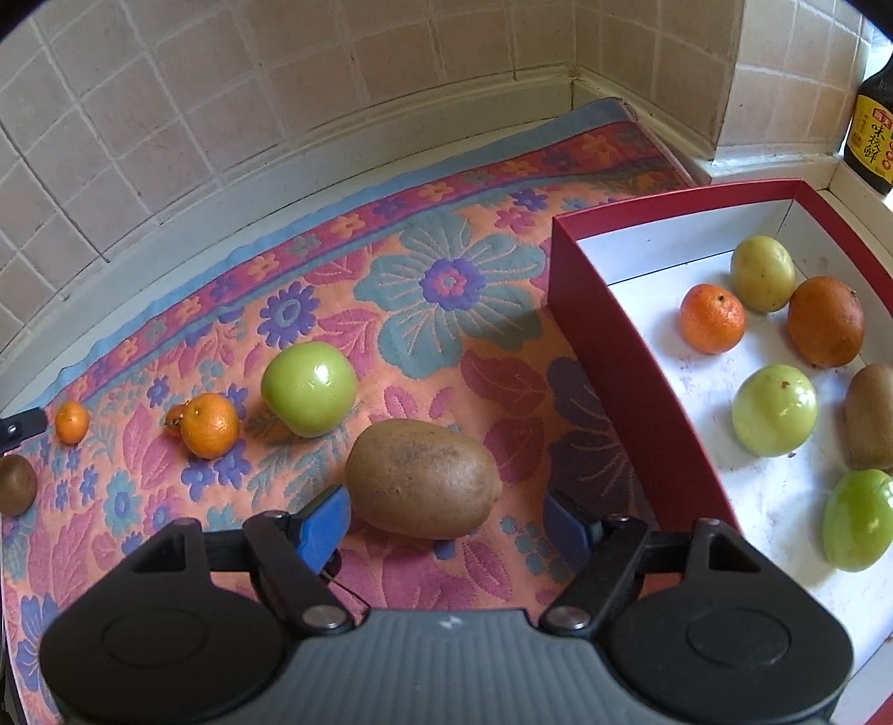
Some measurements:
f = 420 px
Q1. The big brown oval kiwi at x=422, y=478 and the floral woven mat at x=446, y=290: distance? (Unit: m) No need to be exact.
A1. 0.14

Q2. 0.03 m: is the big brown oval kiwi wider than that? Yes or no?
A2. yes

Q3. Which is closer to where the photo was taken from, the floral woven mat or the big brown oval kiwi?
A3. big brown oval kiwi

